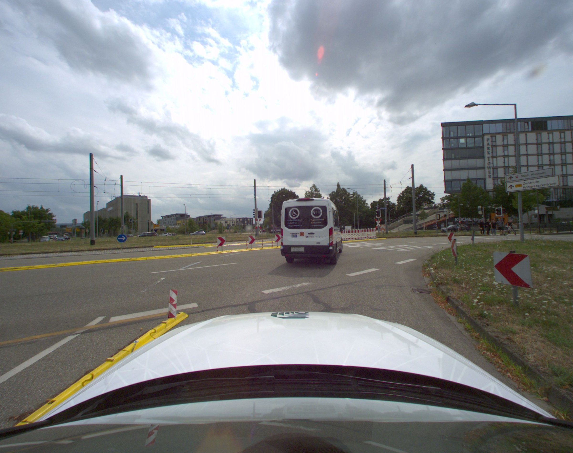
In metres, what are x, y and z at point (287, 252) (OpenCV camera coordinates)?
(0.02, 0.91, 8.31)

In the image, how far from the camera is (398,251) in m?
12.6

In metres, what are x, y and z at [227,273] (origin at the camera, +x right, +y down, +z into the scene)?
(-1.91, 1.49, 7.48)

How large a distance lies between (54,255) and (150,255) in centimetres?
568

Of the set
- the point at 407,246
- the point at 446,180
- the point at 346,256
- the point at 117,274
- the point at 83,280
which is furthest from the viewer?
the point at 446,180

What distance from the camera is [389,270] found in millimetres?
7432

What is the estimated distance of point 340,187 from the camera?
58242 millimetres

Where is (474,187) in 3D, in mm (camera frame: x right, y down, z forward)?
(39253, -7954, 47949)

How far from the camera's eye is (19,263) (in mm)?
10641

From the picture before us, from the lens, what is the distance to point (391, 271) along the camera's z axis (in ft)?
24.0

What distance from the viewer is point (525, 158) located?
61284mm

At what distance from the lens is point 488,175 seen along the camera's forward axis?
6191 cm

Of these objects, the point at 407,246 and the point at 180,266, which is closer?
the point at 180,266

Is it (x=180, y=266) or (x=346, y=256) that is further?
(x=346, y=256)

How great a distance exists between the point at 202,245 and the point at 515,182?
22722mm

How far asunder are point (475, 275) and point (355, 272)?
2.91 m

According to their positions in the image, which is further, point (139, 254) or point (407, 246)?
point (407, 246)

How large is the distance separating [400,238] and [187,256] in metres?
19.9

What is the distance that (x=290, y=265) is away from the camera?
8568mm

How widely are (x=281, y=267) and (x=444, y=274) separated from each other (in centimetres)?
490

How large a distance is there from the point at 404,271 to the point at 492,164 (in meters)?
77.0

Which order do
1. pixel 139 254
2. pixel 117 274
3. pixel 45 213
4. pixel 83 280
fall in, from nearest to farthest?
1. pixel 83 280
2. pixel 117 274
3. pixel 139 254
4. pixel 45 213

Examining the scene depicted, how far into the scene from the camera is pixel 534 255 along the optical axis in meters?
9.19
